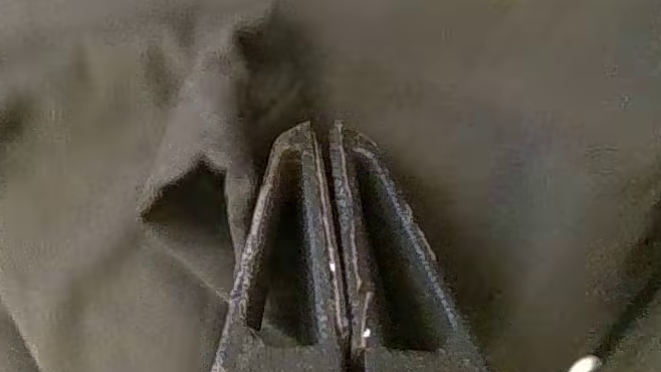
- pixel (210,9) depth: 14 cm
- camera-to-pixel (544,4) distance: 12 cm
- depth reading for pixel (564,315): 12 cm
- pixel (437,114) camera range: 13 cm
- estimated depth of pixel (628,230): 12 cm
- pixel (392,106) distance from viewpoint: 13 cm
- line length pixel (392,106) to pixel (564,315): 5 cm
